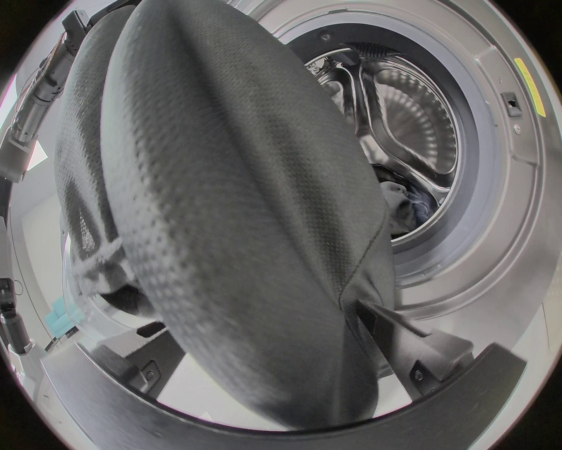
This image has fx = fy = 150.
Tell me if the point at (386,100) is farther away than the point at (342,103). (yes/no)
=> no
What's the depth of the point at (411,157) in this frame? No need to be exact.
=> 28 cm
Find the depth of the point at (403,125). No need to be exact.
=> 26 cm
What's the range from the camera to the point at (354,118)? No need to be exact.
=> 31 cm
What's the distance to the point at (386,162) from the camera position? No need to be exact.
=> 32 cm
